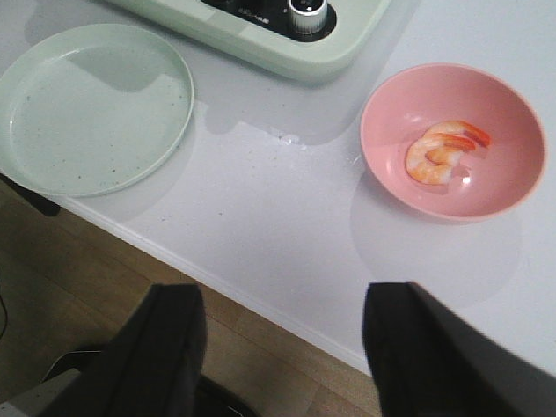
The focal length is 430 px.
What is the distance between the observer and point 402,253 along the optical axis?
35.4cm

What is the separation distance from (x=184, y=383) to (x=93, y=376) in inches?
0.75

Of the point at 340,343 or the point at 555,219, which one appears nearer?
the point at 340,343

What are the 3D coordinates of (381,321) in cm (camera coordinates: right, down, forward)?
(2.3, 2.5, 9.8)

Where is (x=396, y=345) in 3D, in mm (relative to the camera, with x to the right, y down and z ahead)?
(24, 28, 90)

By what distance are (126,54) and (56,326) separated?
92.6cm

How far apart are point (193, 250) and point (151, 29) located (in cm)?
24.6

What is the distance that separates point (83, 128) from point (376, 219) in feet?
0.909

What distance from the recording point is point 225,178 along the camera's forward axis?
0.381 meters

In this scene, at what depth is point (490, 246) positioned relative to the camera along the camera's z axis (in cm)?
35.4

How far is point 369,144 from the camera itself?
0.346m

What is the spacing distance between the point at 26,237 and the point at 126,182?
3.395 ft

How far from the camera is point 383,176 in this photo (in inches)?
14.14

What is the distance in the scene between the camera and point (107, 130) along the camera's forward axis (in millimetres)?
396

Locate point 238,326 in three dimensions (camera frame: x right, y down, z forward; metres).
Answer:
(-0.099, 0.299, 1.103)

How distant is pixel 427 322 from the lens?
95 millimetres

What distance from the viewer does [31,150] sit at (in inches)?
15.31

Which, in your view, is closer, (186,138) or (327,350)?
(327,350)

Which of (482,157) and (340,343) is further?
(482,157)

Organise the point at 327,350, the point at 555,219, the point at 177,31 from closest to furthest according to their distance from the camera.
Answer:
the point at 327,350 < the point at 555,219 < the point at 177,31

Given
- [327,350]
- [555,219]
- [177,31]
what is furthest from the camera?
[177,31]

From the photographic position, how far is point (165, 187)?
378 millimetres

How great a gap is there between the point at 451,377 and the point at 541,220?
1.103 ft
